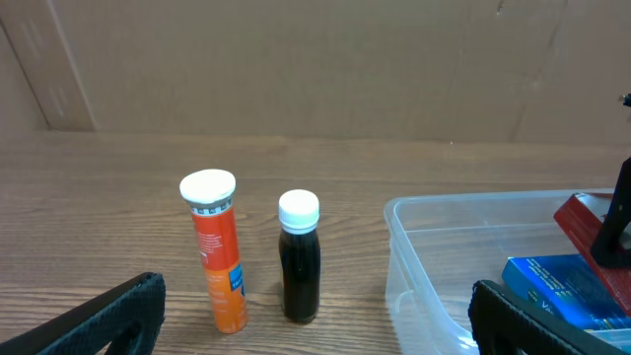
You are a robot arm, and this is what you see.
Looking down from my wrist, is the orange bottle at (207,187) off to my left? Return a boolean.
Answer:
True
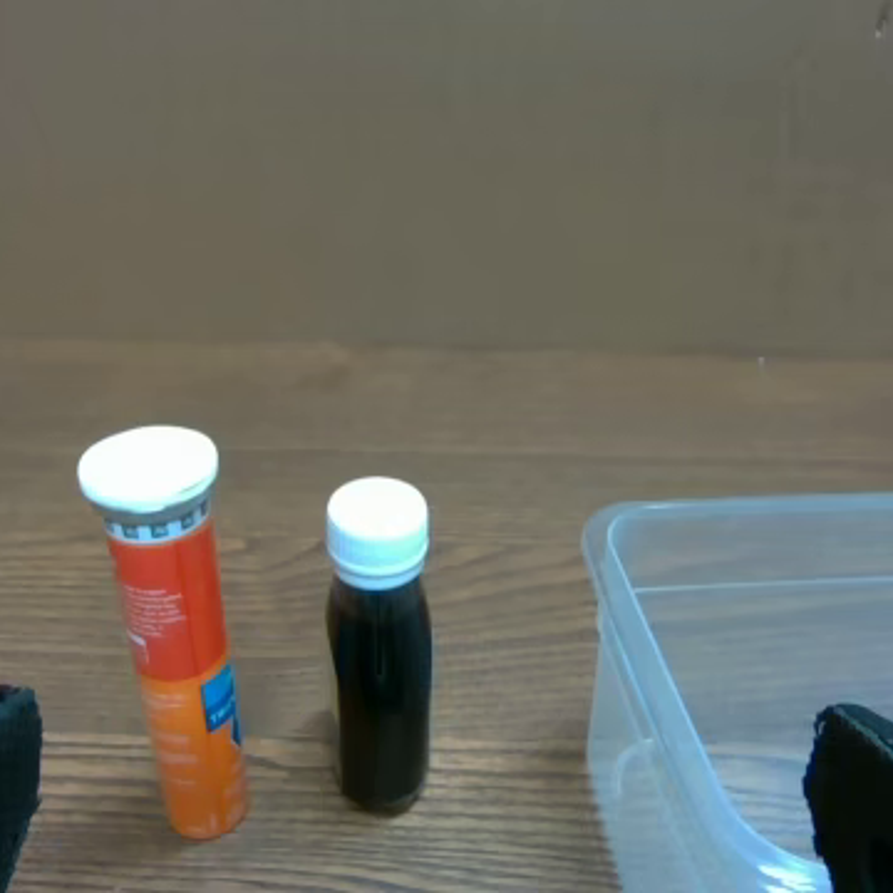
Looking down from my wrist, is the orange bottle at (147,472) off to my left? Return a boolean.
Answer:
True
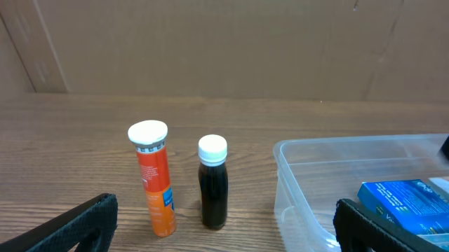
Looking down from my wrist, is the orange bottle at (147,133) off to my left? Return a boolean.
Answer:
True
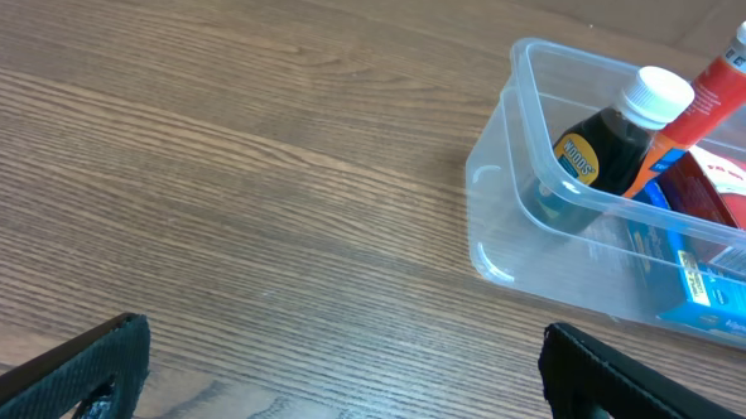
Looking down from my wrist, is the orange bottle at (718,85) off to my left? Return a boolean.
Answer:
False
